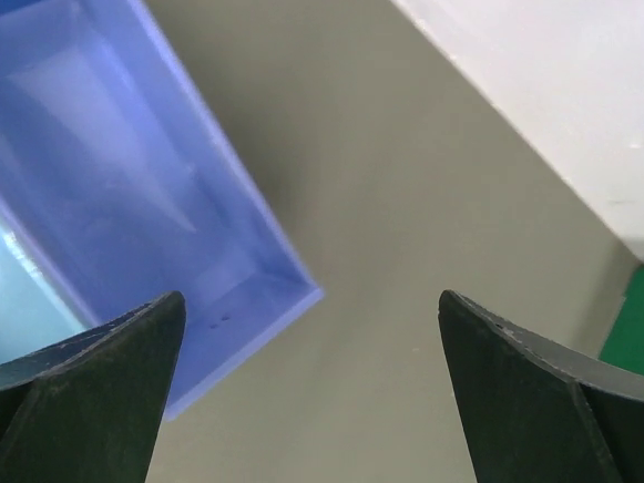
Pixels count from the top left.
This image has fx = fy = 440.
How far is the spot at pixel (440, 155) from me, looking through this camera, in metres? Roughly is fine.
I'd estimate 0.29 m.
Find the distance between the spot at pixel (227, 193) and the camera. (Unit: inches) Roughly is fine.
Close to 9 in.
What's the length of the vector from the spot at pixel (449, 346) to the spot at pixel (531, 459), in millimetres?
It comes to 52 mm.
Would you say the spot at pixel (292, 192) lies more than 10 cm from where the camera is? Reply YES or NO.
YES.
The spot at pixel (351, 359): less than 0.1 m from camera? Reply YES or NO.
NO.
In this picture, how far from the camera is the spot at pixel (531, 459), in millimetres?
86 mm.
